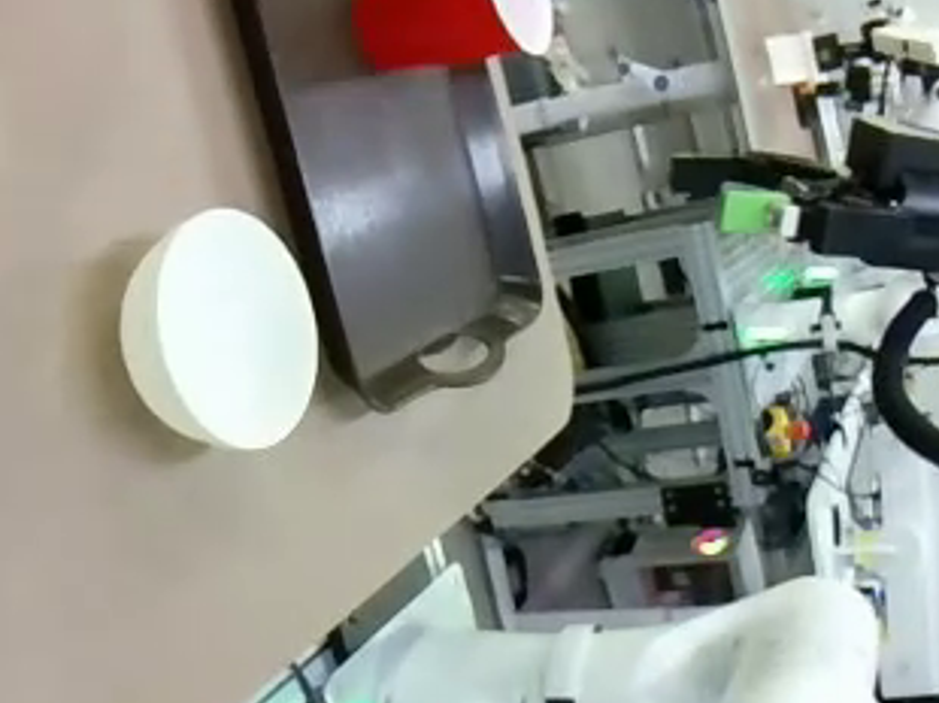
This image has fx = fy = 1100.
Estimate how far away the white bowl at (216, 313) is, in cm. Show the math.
Physical size ≈ 12.0 cm
Opposite edges: (218, 210), (218, 443)
Apparent size = 443 − 210 = 233 px
Depth = focal length × physical size ÷ apparent size = 1100 × 12.0 ÷ 233 = 56.7 cm
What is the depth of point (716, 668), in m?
0.887
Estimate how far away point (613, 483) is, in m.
2.851
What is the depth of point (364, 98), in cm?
73.3
